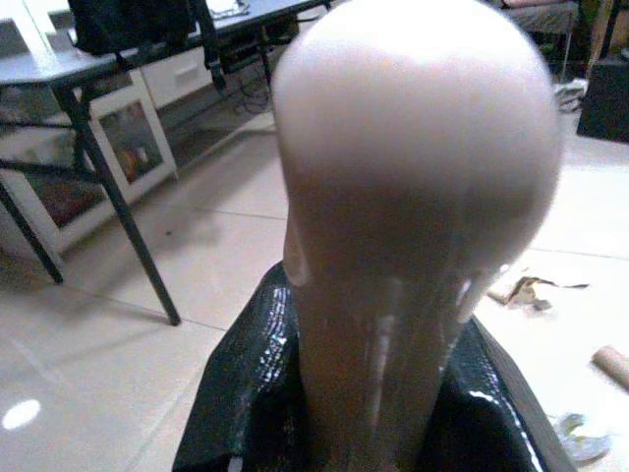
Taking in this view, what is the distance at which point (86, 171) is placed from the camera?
860mm

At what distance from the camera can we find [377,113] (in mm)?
49

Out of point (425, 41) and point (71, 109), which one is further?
point (71, 109)

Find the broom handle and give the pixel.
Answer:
(413,217)

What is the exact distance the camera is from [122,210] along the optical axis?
880mm

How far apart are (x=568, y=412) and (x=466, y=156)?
0.87m

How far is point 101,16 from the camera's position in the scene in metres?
0.81

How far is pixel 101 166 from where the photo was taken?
815 mm

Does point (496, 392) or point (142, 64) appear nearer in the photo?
point (496, 392)

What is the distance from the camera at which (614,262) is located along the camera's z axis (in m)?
1.02

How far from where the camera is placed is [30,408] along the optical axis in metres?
0.93

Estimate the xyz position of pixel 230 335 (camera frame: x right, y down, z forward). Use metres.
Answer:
(-0.015, 0.017, 0.068)

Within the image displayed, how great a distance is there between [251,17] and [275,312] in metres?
1.27

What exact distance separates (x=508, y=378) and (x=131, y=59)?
0.95m

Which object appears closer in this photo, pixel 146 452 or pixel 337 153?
pixel 337 153

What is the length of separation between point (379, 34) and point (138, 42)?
3.229 ft

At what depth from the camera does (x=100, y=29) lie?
2.641 ft

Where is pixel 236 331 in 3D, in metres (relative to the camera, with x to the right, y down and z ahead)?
(-0.014, 0.016, 0.068)
